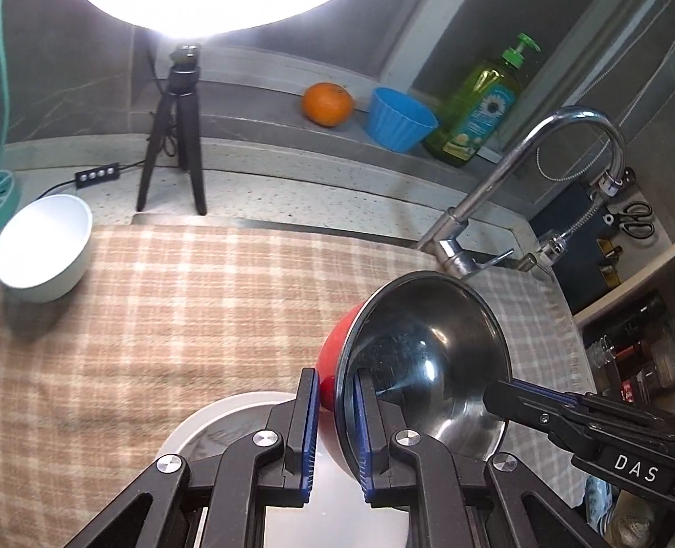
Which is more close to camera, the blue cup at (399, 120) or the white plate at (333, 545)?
the white plate
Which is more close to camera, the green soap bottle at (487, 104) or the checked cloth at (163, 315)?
the checked cloth
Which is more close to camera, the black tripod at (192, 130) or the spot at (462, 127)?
the black tripod at (192, 130)
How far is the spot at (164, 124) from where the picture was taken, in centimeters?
It's roughly 26.6 cm from the lens.
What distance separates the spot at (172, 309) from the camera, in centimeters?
25.9 cm or so.
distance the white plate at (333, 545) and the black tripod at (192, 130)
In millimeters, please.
Just about 405 mm.
